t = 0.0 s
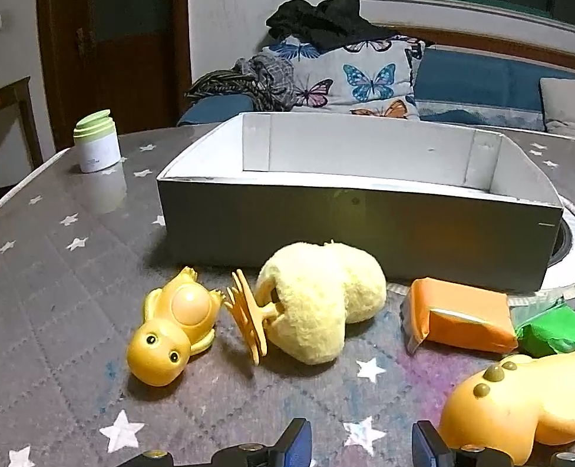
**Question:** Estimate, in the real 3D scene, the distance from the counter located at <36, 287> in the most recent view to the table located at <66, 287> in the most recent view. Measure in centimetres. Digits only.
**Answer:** 3.5

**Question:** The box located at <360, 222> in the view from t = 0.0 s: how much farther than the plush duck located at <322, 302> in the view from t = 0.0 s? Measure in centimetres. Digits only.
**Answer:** 5.9

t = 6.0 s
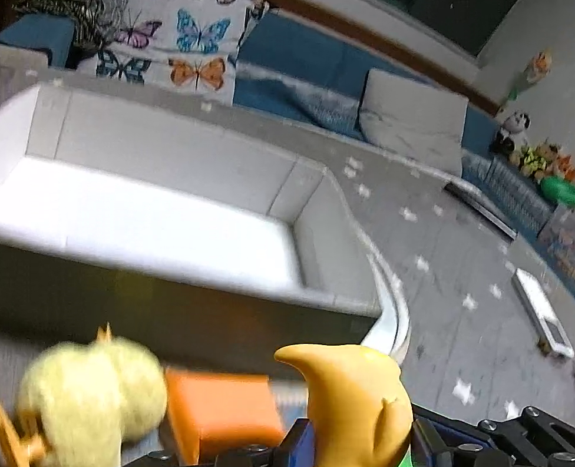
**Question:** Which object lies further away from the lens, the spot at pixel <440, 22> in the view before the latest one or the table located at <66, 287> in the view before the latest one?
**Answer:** spot at pixel <440, 22> in the view before the latest one

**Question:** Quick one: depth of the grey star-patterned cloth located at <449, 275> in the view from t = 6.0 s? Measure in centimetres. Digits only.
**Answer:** 49.7

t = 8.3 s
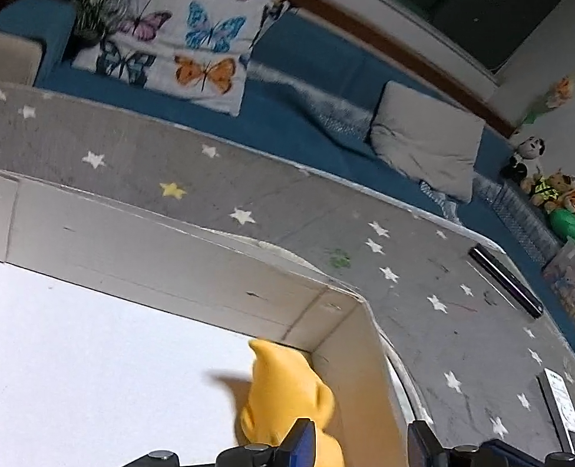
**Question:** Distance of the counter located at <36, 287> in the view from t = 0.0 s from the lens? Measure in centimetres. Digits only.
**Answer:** 33.4

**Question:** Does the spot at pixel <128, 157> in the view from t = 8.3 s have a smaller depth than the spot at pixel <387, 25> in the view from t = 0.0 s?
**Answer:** yes

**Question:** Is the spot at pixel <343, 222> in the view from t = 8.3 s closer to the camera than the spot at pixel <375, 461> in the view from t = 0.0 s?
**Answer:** no

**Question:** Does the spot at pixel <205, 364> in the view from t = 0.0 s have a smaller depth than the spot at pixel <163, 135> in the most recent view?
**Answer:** yes

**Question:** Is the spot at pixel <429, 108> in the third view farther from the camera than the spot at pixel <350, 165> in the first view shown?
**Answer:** yes

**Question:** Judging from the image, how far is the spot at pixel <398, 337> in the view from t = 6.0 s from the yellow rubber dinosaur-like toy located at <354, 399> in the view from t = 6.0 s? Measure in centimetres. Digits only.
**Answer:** 23.3

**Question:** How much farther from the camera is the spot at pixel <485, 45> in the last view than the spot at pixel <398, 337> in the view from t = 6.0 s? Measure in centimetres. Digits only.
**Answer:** 234.0

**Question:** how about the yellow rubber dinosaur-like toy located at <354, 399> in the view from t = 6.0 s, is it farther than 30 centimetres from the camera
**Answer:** no

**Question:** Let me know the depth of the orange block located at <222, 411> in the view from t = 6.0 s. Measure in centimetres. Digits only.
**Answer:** 20.8

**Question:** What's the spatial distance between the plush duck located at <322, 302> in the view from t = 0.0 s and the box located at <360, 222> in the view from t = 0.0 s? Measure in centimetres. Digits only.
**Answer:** 7.9

